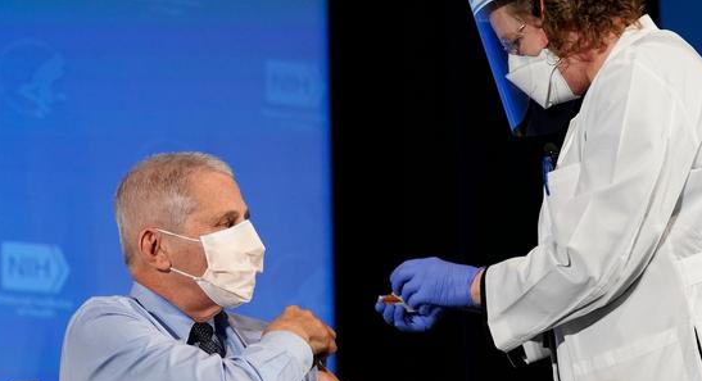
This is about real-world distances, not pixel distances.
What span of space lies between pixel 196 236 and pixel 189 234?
0.01 metres

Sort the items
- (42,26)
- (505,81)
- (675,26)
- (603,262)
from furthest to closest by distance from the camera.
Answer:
(675,26)
(42,26)
(505,81)
(603,262)

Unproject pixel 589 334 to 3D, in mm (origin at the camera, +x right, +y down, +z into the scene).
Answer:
(396, 239, 4312)

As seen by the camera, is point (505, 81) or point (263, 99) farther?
point (263, 99)

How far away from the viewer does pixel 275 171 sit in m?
6.65

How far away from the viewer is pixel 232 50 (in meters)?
6.65

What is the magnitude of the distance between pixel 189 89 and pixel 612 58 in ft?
7.36

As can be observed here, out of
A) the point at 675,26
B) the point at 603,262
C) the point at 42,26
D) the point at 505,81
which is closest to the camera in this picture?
the point at 603,262

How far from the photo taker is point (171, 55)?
21.1 ft

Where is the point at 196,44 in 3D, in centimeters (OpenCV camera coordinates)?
(-39, -37, 654)

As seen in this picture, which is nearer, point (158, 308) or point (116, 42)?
point (158, 308)

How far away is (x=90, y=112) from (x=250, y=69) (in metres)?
0.69

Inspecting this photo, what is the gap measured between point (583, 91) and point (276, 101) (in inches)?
80.6

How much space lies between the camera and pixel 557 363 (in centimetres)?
452

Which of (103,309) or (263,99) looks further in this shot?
(263,99)

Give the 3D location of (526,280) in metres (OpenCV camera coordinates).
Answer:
(0.29, 0.15, 4.31)

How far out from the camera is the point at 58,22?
6122 mm

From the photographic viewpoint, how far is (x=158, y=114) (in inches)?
248

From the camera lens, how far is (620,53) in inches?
172

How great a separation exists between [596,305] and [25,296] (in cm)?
191

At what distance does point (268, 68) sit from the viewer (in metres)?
6.76

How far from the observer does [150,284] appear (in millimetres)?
4815

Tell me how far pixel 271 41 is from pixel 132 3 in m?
0.54
